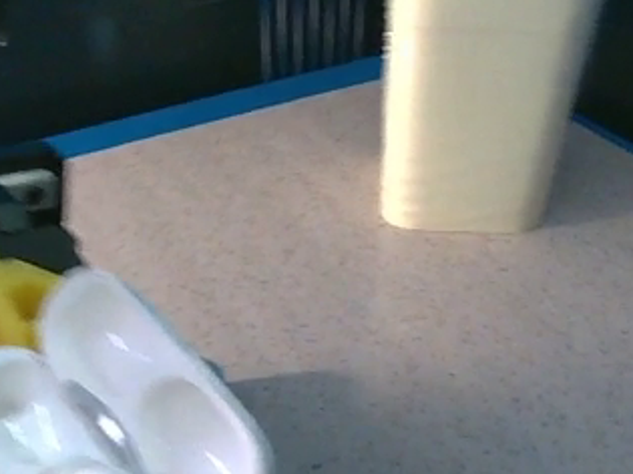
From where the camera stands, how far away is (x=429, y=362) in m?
0.471

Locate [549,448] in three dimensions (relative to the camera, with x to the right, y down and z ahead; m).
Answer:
(0.125, 0.114, 0.416)

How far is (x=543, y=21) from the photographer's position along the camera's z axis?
48.9cm

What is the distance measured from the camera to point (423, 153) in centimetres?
55.0

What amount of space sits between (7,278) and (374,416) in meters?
0.291

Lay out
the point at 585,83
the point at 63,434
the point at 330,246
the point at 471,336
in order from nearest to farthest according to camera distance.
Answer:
1. the point at 63,434
2. the point at 471,336
3. the point at 330,246
4. the point at 585,83

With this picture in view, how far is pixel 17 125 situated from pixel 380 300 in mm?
395

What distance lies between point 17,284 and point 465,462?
294mm

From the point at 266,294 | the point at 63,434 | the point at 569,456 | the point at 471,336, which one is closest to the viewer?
the point at 63,434

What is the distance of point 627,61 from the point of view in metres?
0.718

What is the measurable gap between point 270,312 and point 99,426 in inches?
14.32

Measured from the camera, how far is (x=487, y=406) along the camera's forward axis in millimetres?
441

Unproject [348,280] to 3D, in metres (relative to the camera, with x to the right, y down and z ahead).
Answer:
(0.022, 0.030, 0.537)

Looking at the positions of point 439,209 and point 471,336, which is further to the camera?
point 439,209

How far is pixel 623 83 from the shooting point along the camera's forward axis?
0.727m

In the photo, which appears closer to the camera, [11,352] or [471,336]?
[11,352]

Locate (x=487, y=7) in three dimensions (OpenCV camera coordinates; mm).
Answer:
(101, -135, 486)

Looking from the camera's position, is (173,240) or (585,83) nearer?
(173,240)

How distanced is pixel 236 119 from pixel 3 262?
22.32 inches

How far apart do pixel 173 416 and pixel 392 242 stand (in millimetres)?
439

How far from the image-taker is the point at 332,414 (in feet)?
1.428

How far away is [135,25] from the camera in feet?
2.389

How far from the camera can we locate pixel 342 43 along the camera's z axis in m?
0.857
